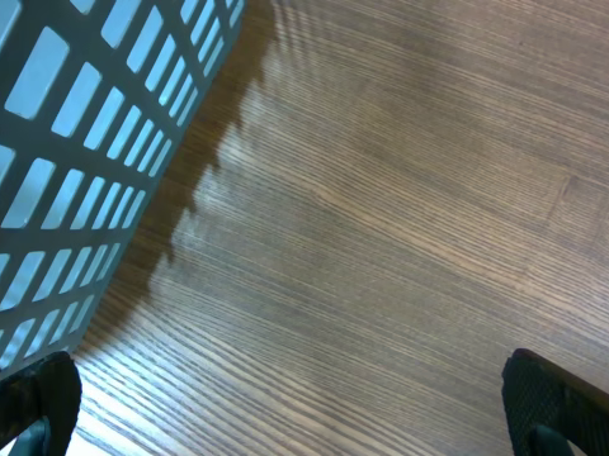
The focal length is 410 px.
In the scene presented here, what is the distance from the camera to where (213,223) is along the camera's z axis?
30.3 cm

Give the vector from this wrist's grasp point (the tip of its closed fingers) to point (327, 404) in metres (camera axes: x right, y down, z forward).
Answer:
(0.020, 0.093, 0.199)

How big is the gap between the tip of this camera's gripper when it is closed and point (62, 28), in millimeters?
120

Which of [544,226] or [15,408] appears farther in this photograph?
[544,226]

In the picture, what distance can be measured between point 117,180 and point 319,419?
8.33 inches

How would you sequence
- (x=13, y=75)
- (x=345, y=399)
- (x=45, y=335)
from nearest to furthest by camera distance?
1. (x=13, y=75)
2. (x=45, y=335)
3. (x=345, y=399)

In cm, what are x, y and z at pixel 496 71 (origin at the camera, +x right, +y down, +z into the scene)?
(14.3, -11.7, 30.9)

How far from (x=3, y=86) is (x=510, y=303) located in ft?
1.020

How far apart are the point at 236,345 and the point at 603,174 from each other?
0.295m

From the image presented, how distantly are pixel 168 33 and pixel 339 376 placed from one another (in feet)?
0.789

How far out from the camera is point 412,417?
0.293 m

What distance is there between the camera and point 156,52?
18.2cm

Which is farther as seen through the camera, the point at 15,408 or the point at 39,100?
the point at 39,100

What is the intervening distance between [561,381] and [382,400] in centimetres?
23.7

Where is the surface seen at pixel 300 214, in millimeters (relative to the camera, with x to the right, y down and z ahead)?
(-3, -10, 303)

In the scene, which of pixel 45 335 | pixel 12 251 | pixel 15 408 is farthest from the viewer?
pixel 45 335

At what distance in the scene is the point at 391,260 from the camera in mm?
300

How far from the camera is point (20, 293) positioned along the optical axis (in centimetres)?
17.0

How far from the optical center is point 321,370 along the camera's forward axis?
0.296 metres

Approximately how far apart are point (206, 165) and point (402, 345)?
19.5 centimetres

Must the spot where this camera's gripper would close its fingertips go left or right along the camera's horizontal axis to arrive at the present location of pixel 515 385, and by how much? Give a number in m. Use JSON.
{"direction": "right", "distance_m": 0.048}

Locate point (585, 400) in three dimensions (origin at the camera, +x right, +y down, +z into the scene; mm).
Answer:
(48, 30, 71)

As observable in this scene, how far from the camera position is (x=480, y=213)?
0.989ft

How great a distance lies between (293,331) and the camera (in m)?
0.297

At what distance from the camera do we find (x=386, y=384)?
0.966 ft

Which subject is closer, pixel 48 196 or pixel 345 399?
pixel 48 196

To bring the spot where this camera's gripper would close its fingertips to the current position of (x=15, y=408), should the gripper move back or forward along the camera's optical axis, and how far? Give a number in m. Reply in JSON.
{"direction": "back", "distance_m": 0.020}
